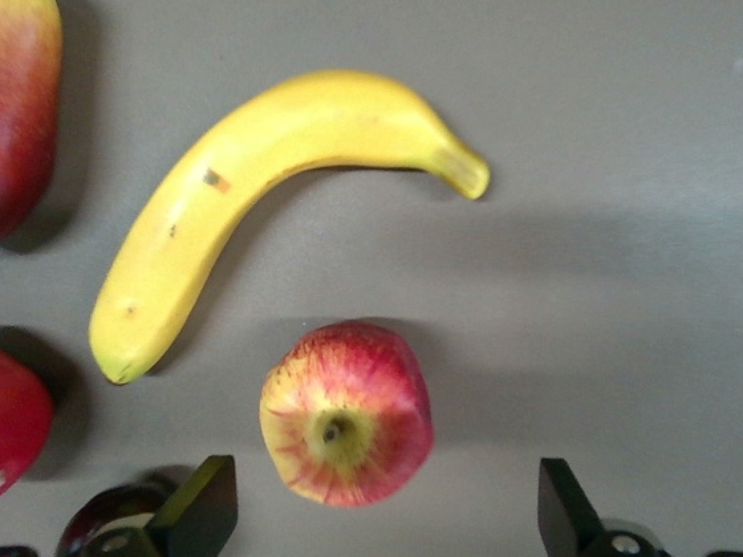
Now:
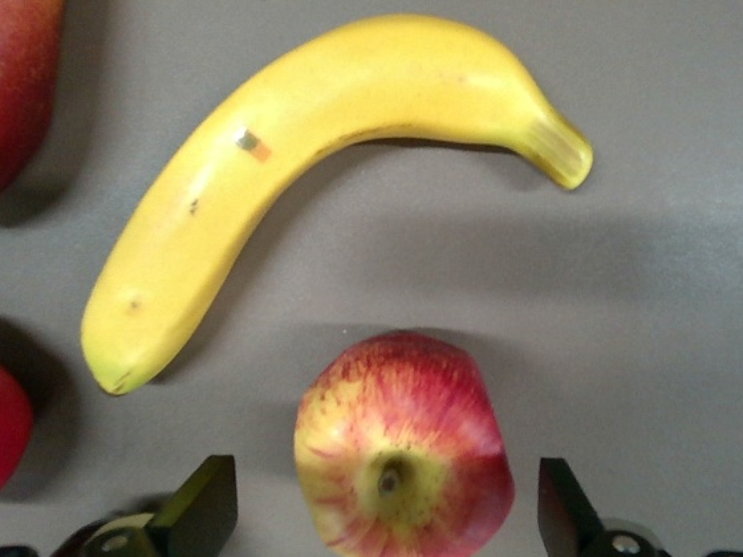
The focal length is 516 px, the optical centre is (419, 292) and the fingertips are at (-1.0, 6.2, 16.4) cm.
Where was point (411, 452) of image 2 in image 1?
[347, 410]
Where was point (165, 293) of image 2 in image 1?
[154, 300]
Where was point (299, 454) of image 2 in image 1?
[262, 416]
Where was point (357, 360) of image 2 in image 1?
[304, 342]
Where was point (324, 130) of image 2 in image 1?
[271, 166]
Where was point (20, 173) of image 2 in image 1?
[32, 210]
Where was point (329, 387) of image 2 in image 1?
[284, 364]
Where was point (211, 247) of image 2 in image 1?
[189, 261]
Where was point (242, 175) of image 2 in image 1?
[209, 204]
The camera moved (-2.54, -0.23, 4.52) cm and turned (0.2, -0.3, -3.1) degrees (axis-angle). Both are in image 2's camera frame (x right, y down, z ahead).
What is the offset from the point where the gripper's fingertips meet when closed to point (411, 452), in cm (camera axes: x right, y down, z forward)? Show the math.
Same point in image 1: (347, 410)
Lens distortion: small
Without the rotation = (347, 410) rotated by (-0.2, 0.3, 3.1) degrees = (343, 408)
Parallax in x = 343 - 411 = -68 px
Pixels from centre = 343 - 419 = -76 px
Depth = (focal length * move right - pixels from centre * move ahead) / parallax = (516 * (-2.54) - (-76) * 4.52) / (-68) = (-1310.64 - (-343.52)) / (-68) = -967.12 / (-68) = 14.2 cm
Right of the camera = (x - centre x) * depth / focal length = (411 - 419) * 14.2 / 516 = -0.2 cm
Down from the camera = (y - centre y) * depth / focal length = (452 - 292) * 14.2 / 516 = 4.4 cm
From the fingertips = (right, down, depth) - fingertips = (-0.2, 4.4, 14.2) - (-1.0, 6.2, 16.4) = (0.8, -1.8, -2.2) cm
Between the fingers? no
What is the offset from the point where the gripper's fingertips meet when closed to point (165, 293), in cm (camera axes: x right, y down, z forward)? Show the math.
Same point in image 1: (154, 300)
Lens distortion: small
Without the rotation = (154, 300) rotated by (-0.2, 0.3, 3.1) degrees = (157, 288)
Parallax in x = 157 - 165 = -8 px, too small to triangulate
Depth by eye ~ 16.6 cm
Right of the camera = (x - centre x) * depth / focal length = (165 - 419) * 16.6 / 516 = -8.2 cm
Down from the camera = (y - centre y) * depth / focal length = (293 - 292) * 16.6 / 516 = 0.0 cm
From the fingertips = (right, down, depth) - fingertips = (-8.2, 0.0, 16.6) - (-1.0, 6.2, 16.4) = (-7.2, -6.2, 0.2) cm
Between the fingers? no
